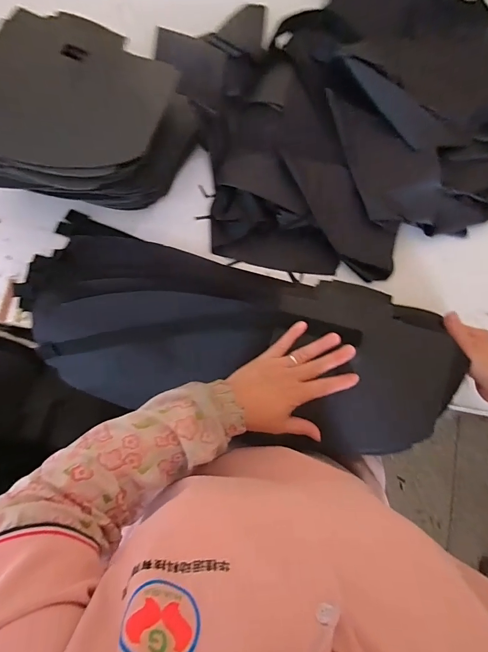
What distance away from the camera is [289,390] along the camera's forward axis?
43.6cm

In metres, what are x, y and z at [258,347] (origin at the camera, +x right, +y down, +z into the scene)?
(0.018, 0.028, 0.468)

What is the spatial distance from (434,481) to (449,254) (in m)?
0.96

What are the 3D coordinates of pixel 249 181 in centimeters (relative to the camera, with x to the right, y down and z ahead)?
(0.7, -20.6, 51.6)

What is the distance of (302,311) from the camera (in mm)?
458

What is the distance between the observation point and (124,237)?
53.3cm

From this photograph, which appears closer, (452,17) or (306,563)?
(306,563)

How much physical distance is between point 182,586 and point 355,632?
0.10 meters

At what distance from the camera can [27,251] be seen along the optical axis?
1.696 ft

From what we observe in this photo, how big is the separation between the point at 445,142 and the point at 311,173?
0.21m

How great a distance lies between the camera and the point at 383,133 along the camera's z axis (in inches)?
19.61

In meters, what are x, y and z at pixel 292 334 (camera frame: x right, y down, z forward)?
(0.060, 0.010, 0.450)

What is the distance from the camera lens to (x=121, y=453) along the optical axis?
0.35m

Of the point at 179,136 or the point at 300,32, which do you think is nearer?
the point at 179,136

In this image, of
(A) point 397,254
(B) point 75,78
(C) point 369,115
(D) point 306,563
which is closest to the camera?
(D) point 306,563

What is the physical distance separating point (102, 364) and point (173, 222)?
233 millimetres

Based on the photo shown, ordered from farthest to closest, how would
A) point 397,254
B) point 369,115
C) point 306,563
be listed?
point 397,254, point 369,115, point 306,563

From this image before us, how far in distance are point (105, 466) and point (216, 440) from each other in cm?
10.9

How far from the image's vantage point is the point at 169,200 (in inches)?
21.83

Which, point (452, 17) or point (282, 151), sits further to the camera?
point (452, 17)

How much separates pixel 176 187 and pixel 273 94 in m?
0.19

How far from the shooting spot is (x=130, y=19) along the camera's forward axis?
0.59m

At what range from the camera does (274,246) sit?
558mm
